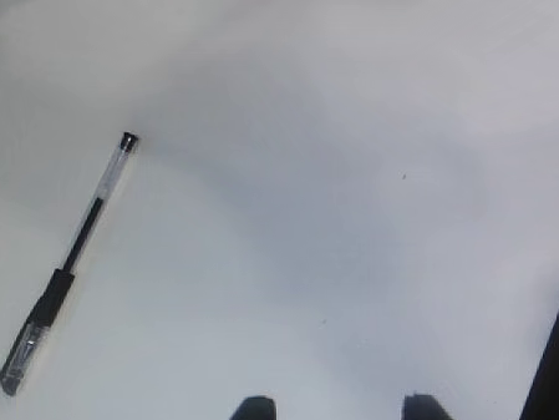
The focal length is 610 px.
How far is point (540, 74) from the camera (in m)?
0.345
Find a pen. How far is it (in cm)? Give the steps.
Location: (41, 318)
Opposite edges: (3, 389), (136, 136)
Size in the image = √((136 − 3)² + (389 − 136)²) = 286 px
Real size ≈ 14.9 cm
Depth = focal length × real size ÷ size in the image = 610 × 14.9 ÷ 286 = 31.8 cm
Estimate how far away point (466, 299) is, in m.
0.324
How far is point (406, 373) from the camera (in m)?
0.318
